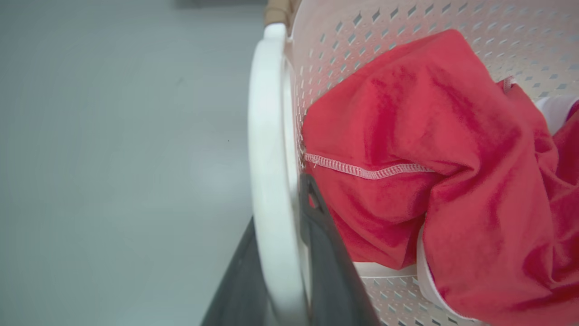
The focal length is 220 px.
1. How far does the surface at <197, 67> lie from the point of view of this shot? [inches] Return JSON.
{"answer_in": 11.1}
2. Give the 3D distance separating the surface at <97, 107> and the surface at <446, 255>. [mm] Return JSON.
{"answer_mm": 400}
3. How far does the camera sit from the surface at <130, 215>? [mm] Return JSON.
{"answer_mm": 259}
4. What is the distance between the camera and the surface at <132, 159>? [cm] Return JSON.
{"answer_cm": 27.1}
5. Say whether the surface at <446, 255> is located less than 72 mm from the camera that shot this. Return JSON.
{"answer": false}
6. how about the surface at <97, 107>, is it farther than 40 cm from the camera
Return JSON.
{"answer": false}
